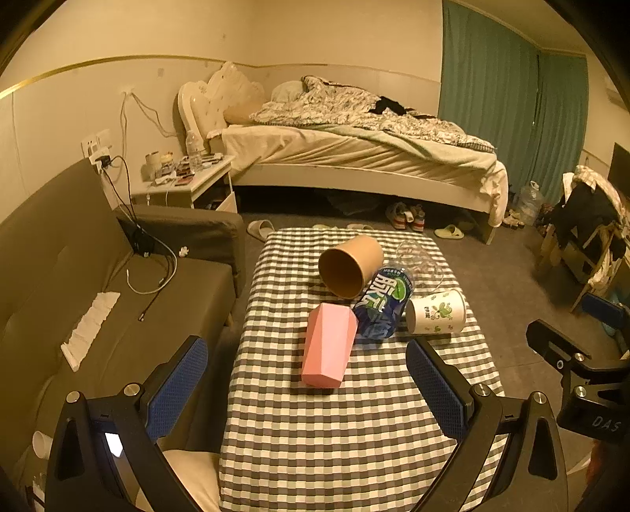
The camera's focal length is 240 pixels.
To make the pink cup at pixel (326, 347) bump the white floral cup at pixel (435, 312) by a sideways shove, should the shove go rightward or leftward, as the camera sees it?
rightward

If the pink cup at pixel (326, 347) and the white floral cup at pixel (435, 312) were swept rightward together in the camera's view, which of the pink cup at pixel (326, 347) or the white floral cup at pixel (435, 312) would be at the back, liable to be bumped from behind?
the pink cup

